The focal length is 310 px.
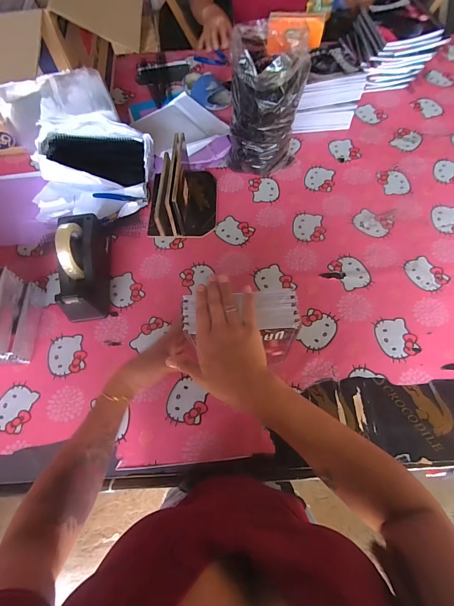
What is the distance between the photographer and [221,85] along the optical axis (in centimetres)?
92.0

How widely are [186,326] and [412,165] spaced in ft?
2.54

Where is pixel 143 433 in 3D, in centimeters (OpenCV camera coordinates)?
(-15.0, 23.4, 55.7)

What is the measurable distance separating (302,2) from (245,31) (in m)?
0.84

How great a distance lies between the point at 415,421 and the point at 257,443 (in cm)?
28.3

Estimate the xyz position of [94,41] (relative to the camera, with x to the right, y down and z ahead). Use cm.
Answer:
(-36.1, -71.2, 85.0)

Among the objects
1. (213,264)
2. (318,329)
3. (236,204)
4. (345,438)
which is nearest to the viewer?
(345,438)

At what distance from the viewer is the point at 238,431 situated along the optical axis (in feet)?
1.80

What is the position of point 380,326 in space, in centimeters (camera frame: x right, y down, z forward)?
(30.8, 4.7, 62.5)

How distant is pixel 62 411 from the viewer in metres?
0.57

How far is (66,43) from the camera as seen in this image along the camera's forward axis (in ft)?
2.25

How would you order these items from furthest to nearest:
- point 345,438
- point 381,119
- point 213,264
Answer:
point 381,119 > point 213,264 > point 345,438

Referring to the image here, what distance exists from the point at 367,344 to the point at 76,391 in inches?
22.23

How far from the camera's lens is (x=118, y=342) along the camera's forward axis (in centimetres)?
62.6

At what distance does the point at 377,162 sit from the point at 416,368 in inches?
21.59

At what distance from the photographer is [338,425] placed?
0.35 meters

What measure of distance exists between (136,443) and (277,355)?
0.959 feet

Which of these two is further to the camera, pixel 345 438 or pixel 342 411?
pixel 342 411

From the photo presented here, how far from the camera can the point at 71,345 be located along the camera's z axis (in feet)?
2.06

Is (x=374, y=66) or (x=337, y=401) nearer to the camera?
(x=337, y=401)

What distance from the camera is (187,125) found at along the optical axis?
2.905ft

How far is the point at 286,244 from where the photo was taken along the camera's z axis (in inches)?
28.18

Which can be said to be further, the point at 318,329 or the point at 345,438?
the point at 318,329
